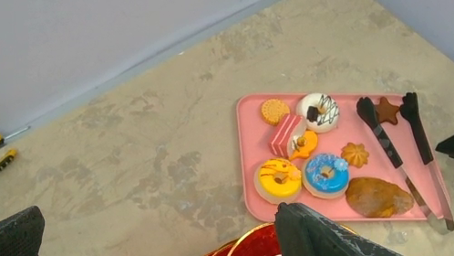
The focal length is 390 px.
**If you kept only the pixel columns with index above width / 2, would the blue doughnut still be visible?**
Yes

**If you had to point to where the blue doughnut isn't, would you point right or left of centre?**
Left

